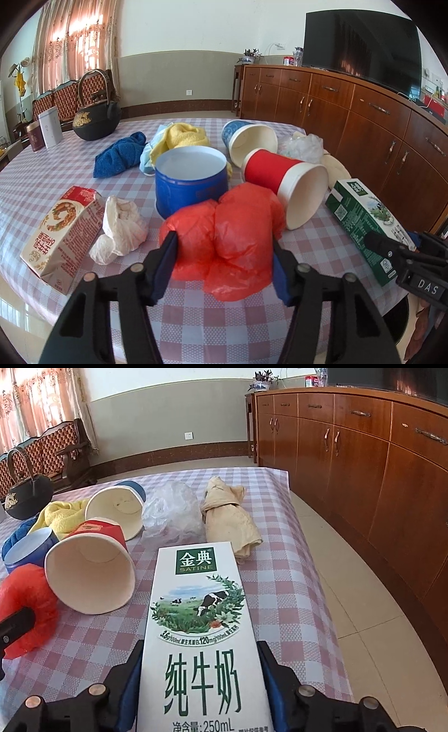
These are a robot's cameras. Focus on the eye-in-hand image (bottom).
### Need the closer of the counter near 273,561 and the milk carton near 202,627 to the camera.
That would be the milk carton.

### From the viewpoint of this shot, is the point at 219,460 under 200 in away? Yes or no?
Yes.

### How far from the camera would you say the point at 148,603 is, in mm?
172 mm, roughly.

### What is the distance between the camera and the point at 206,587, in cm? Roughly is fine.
Close to 13 cm.

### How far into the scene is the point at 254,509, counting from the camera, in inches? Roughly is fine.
It's 12 in away.

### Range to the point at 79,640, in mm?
Close to 142 mm.

